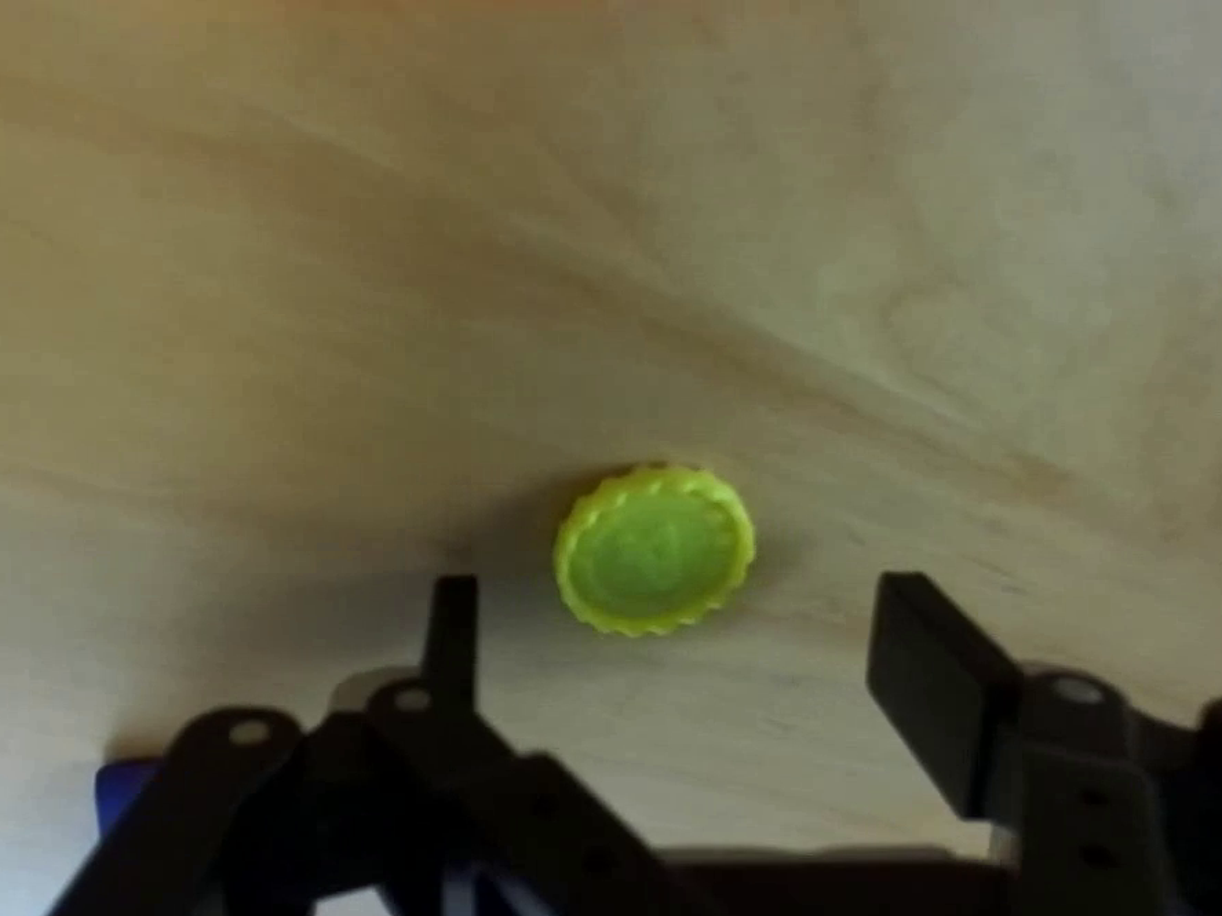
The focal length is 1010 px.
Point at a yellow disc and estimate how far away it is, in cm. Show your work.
Location: (655, 546)
Opposite edges: (558, 582), (748, 518)
Size in the image = sqrt((748 - 558)^2 + (582 - 518)^2) = 200 px
Actual size ≈ 3.1 cm
Depth = focal length * actual size / size in the image = 1010 * 3.1 / 200 = 15.7 cm
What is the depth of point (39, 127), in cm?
11.6
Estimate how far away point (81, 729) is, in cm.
17.7
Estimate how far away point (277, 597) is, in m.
0.163
